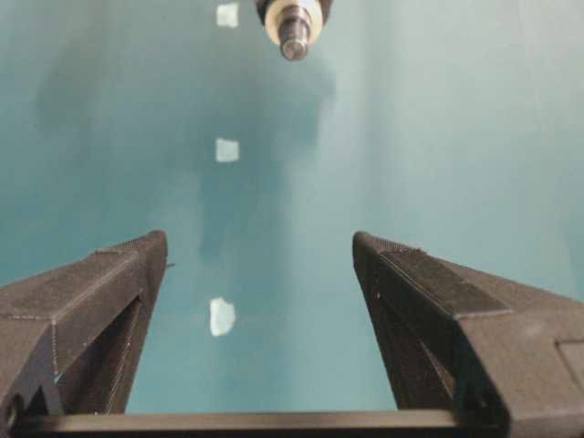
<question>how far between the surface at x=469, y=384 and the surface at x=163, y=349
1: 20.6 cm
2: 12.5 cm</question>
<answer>1: 20.6 cm</answer>
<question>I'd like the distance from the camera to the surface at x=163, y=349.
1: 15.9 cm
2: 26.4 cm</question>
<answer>2: 26.4 cm</answer>
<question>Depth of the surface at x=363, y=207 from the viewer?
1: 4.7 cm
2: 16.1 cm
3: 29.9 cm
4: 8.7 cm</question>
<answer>3: 29.9 cm</answer>
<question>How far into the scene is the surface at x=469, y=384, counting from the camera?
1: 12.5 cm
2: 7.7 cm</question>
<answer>2: 7.7 cm</answer>
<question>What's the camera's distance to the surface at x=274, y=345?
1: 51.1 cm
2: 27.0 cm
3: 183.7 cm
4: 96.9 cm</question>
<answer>2: 27.0 cm</answer>
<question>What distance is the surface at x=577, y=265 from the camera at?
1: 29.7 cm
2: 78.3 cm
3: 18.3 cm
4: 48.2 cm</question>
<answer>1: 29.7 cm</answer>
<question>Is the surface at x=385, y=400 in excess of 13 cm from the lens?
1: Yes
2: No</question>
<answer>1: Yes</answer>
